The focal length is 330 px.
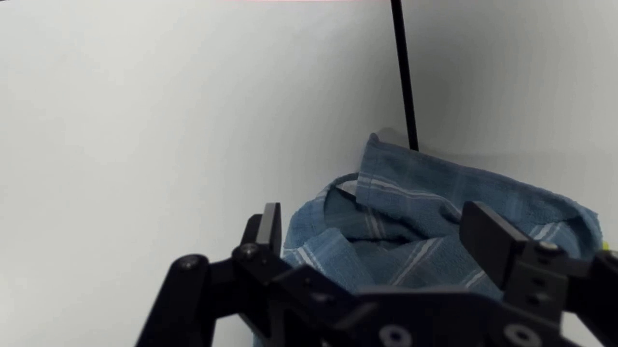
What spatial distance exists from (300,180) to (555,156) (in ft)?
0.835

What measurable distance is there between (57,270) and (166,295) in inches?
14.33

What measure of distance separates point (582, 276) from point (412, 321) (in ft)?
0.240

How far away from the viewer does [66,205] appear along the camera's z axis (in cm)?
36.1

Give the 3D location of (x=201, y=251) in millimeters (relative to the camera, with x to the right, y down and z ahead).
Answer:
(-109, 84, 353)

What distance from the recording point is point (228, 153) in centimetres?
34.8

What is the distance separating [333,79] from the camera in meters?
0.339

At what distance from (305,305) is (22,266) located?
0.429 meters

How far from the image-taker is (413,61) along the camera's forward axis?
0.334 metres

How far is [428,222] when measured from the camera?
11.15 inches

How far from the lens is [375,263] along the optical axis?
0.897 feet

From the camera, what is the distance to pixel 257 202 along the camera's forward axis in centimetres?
34.7

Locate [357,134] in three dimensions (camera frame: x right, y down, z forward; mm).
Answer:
(55, -40, 339)

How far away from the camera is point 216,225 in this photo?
13.81 inches

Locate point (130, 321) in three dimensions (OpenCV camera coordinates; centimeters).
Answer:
(-18.9, 16.2, 36.0)

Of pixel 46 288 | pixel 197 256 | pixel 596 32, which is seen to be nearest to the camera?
pixel 197 256

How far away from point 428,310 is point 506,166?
1.005 ft

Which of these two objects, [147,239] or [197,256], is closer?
[197,256]

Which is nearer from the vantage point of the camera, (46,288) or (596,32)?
(596,32)

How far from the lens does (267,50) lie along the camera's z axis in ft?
1.123

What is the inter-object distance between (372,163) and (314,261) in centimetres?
10.8

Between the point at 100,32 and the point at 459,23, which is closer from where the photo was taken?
the point at 459,23

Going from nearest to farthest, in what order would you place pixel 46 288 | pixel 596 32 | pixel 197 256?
pixel 197 256
pixel 596 32
pixel 46 288
